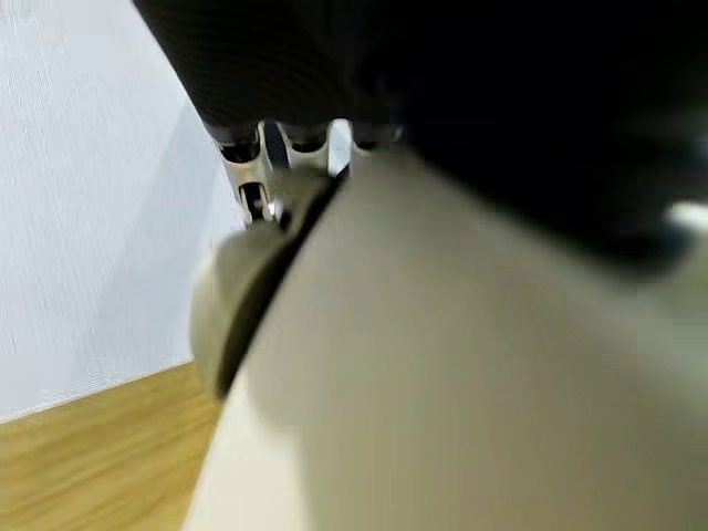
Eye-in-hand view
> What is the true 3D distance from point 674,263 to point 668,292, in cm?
Straight line: 0.5 cm.
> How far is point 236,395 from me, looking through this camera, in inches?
Its depth is about 5.4 in.
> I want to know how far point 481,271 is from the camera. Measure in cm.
I'd estimate 5.9 cm.
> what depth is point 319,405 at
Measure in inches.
Roughly 4.7 in from the viewpoint.
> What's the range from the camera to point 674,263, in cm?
It's 6.2 cm away.
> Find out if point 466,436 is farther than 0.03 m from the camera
yes
